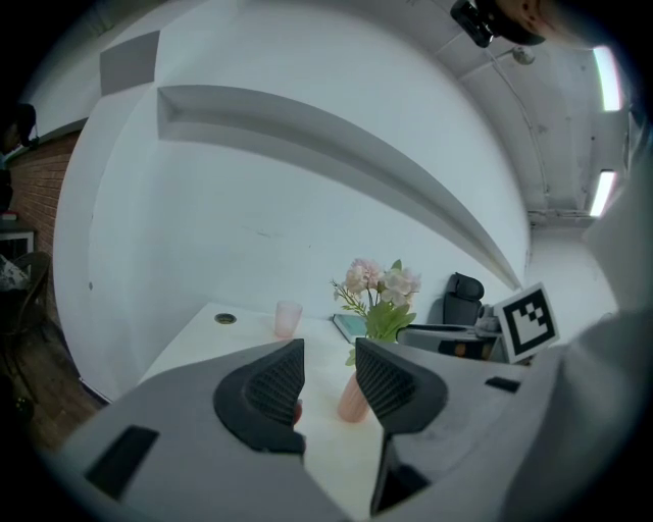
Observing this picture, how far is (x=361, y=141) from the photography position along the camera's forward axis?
19.47 inches

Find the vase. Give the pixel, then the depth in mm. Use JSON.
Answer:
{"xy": [351, 399], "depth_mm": 205}

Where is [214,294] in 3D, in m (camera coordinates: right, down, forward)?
(-0.421, 0.125, 0.490)

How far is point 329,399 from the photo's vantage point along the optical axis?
246 millimetres

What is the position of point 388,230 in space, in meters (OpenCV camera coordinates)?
(0.281, -0.140, 0.688)

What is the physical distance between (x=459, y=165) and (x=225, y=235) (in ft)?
3.950

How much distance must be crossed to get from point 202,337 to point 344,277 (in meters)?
0.529

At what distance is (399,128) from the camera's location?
0.476 meters

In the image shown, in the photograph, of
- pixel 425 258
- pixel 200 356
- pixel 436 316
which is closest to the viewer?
pixel 200 356

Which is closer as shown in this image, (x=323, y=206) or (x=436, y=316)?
(x=323, y=206)

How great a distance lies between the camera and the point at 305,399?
0.235 meters

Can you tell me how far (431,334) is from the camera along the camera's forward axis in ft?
0.518

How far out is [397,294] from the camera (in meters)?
0.210

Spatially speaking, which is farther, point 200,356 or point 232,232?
point 232,232

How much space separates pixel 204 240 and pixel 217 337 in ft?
1.129

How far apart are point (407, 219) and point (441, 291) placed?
0.559m

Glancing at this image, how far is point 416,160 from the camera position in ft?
1.689

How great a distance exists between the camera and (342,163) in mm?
586
